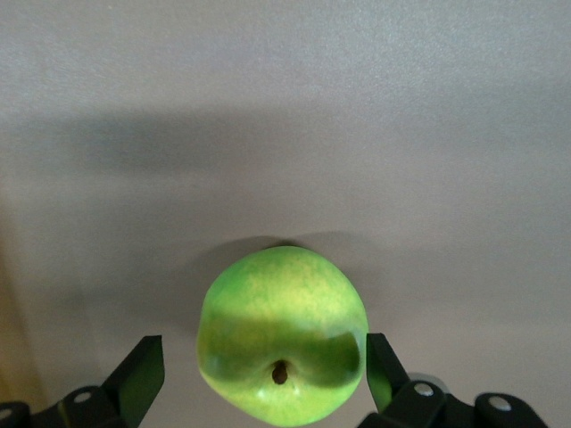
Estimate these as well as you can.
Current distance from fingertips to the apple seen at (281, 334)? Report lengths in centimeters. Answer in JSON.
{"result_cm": 3.4}
